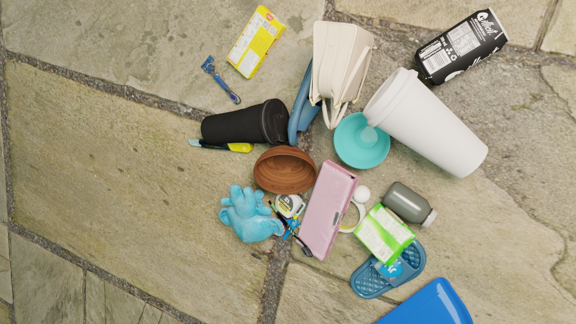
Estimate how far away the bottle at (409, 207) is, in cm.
87.6
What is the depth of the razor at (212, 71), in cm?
102.3
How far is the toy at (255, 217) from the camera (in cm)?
103.0
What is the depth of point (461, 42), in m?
0.712
